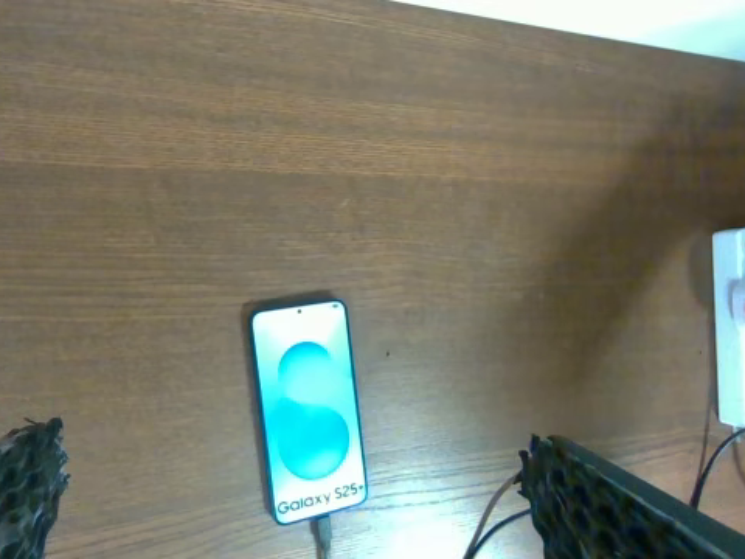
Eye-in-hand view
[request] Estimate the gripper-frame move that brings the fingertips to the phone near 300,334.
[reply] left: 0.2 cm, then down: 12.7 cm, then forward: 24.6 cm
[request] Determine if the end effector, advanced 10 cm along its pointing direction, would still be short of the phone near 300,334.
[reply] yes
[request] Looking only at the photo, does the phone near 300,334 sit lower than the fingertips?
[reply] no
